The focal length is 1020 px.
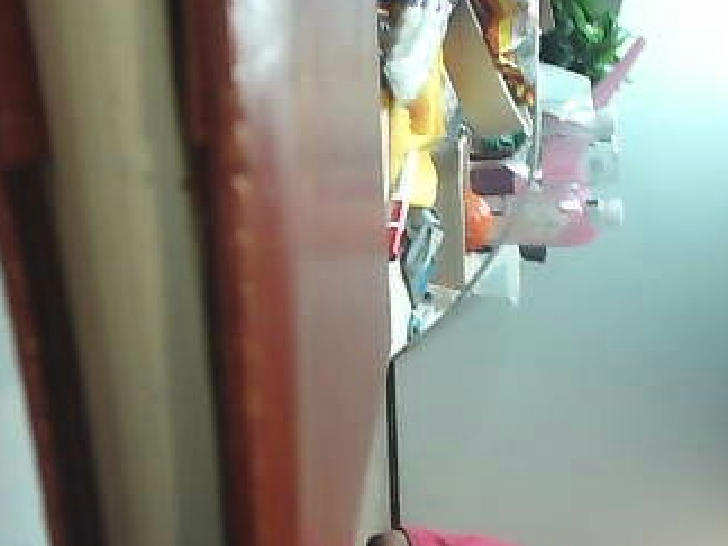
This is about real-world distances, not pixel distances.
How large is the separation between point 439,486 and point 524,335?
822 millimetres

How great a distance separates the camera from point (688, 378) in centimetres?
488.2

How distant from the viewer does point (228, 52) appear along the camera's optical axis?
6.3 centimetres

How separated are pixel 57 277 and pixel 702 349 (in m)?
5.066

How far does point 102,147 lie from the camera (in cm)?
6.1

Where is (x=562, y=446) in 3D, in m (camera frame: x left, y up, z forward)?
(-0.928, -0.807, 4.916)

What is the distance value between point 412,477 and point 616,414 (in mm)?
1000

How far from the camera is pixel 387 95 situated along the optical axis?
2.964 ft

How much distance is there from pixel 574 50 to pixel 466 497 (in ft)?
11.930

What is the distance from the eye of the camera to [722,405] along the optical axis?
4.906m

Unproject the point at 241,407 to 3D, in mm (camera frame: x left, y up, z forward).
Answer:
(8, -9, 69)

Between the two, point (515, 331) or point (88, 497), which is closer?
point (88, 497)

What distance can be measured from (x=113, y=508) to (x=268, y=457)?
0.011 metres

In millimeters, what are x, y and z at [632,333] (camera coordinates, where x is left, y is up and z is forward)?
(-1240, -276, 4844)

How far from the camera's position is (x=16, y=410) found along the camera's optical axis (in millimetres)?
280

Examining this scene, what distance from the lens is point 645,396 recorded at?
4.902 m

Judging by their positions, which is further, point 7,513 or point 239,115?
point 7,513

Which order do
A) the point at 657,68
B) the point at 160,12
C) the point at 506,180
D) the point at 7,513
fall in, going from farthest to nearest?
the point at 657,68 → the point at 506,180 → the point at 7,513 → the point at 160,12

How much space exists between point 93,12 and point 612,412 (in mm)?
5030

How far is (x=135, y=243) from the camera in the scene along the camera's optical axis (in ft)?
0.208

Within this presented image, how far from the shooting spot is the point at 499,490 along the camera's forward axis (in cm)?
493.8

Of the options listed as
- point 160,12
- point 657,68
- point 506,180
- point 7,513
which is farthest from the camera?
point 657,68

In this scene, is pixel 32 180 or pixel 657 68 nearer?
pixel 32 180
